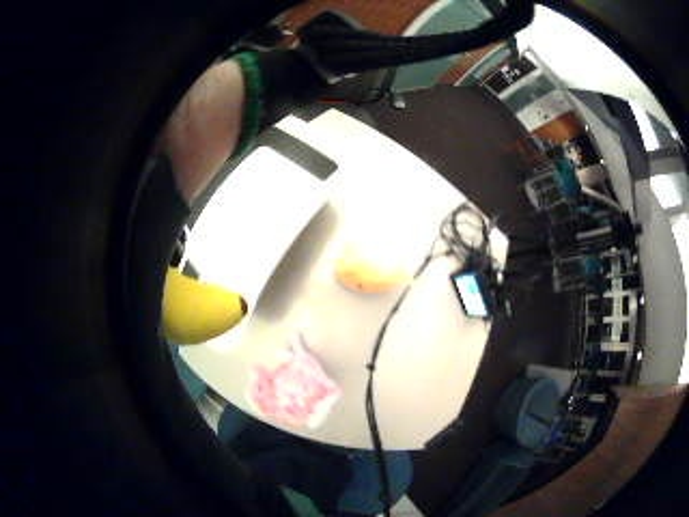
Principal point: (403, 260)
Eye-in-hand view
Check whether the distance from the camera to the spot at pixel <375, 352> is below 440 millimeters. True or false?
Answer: true
